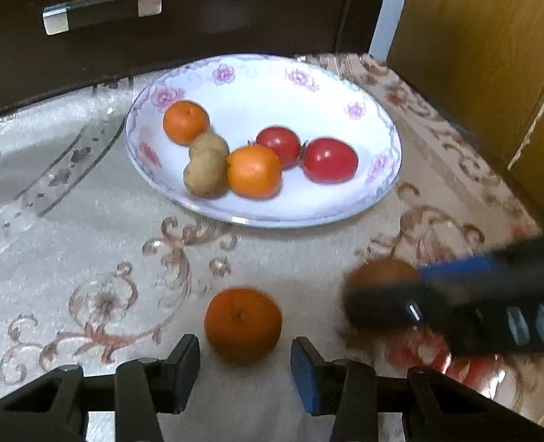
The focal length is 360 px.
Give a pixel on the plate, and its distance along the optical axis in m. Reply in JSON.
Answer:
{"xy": [340, 94], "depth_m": 0.279}

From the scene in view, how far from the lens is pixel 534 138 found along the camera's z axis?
57.0cm

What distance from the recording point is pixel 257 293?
159mm

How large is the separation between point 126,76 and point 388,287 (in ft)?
0.891

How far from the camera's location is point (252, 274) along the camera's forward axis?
19.5 cm

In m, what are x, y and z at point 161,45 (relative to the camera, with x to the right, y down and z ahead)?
(-0.091, -0.153, 0.273)

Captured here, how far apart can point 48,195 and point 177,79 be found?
0.129m

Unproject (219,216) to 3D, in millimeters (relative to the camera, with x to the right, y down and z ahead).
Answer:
(-25, -2, 176)

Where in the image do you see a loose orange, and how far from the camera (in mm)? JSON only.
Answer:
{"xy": [243, 325], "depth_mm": 148}

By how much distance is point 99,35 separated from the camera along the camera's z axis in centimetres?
24.0

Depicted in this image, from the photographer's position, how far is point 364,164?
242 mm

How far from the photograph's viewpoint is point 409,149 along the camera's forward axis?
289mm

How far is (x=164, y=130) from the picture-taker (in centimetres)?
23.2

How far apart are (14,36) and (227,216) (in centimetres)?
22.9

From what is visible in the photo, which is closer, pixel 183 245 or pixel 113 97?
pixel 183 245

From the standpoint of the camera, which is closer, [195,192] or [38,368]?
[38,368]

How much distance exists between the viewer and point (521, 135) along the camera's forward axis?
1.962ft

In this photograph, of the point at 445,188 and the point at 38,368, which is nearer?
the point at 38,368

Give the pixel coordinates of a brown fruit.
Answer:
[381,274]

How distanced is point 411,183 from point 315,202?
3.62 inches
